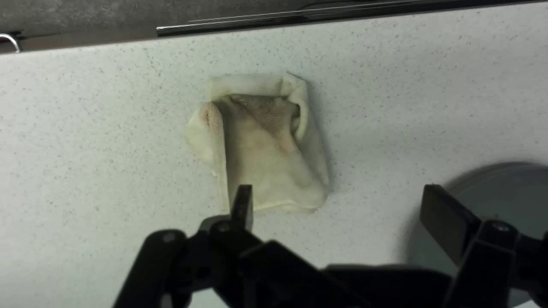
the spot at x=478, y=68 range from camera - 13.0 inches
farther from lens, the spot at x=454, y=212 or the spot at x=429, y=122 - the spot at x=429, y=122
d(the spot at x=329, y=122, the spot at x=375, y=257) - 8.8 inches
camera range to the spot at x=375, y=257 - 17.6 inches
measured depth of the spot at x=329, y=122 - 13.6 inches
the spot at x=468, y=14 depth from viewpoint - 12.0 inches
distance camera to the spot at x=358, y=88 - 13.1 inches
